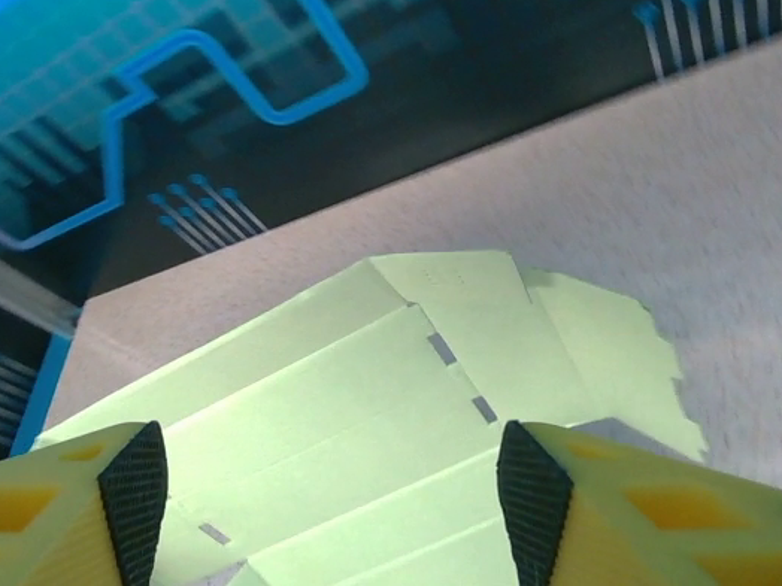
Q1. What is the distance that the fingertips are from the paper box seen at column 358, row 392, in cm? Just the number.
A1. 14.3

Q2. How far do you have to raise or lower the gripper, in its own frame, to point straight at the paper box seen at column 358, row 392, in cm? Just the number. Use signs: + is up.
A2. -8.8

